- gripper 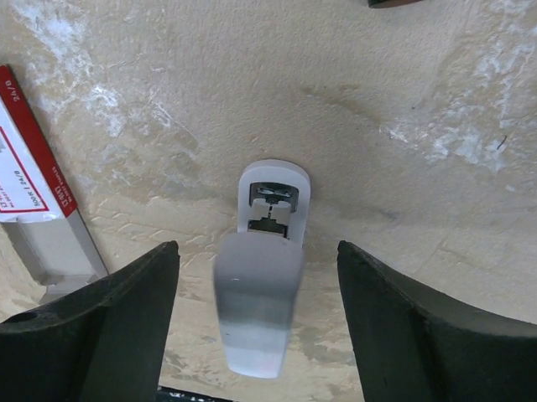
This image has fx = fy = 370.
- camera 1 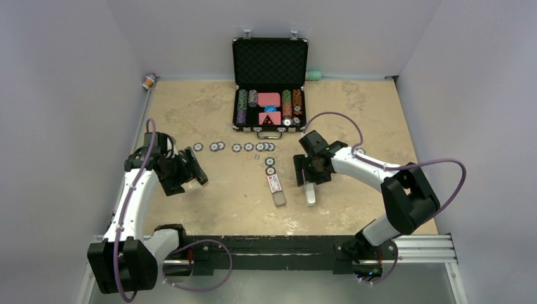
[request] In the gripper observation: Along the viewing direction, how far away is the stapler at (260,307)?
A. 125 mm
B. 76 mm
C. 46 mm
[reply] A.
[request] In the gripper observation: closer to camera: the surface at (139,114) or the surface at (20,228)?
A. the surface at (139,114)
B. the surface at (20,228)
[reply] A.
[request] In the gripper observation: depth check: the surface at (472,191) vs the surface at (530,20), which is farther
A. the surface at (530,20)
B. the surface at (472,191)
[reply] B.
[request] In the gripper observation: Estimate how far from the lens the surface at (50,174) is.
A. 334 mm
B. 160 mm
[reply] B.
